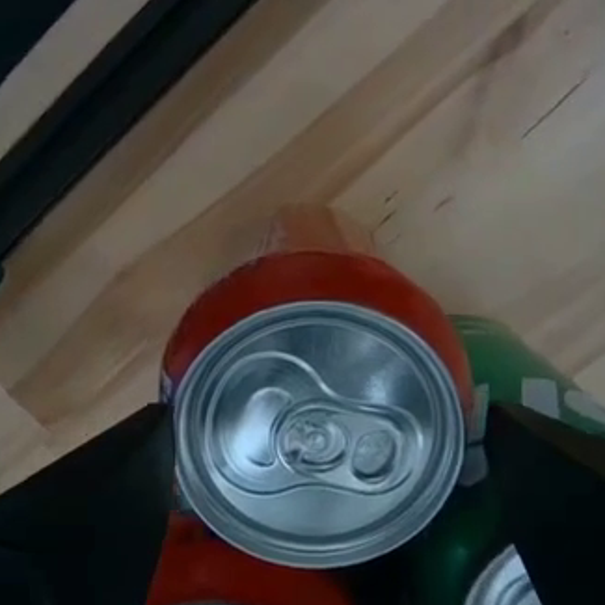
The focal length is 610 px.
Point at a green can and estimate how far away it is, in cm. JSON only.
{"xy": [458, 550], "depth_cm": 12.1}
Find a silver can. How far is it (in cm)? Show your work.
Position in the image: (322, 416)
Edges: (320, 302), (320, 566)
Apparent span = 566 − 302 = 264 px
Real span ≈ 4.8 cm
Depth = focal length × real span / apparent span = 610 × 4.8 / 264 = 11.1 cm
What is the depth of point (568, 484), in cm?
8.1
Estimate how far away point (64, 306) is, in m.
0.23
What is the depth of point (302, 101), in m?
0.21
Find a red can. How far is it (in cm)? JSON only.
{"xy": [205, 576], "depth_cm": 12.7}
